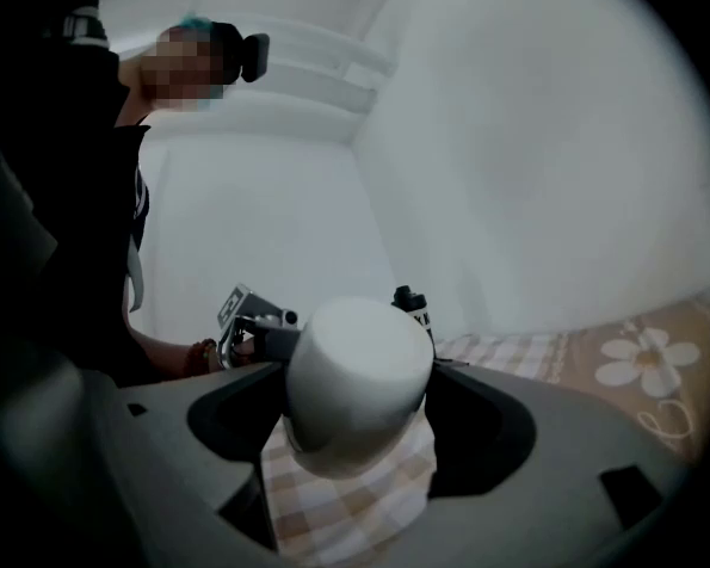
**Depth reading at the point at (x=360, y=281)? Measure in metres.**
~0.738 m

**In this image, which is closer: the cup at (x=353, y=383) or the point at (x=193, y=202)?**
The cup at (x=353, y=383)

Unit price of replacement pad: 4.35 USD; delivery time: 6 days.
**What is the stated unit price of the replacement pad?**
The stated unit price of the replacement pad is 4.35 USD.

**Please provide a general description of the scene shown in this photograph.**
The photograph shows a close view of a gripper holding a smooth, rounded object above a patterned fabric surface. A person in dark clothing, whose face is obscured by pixelation, is at the left, and a dark bottle stands behind the held object. Plain walls fill much of the background.

**At what distance from the camera does the point at (x=347, y=176) appear? Measure in metres.**
~0.849 m

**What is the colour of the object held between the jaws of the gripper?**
White.

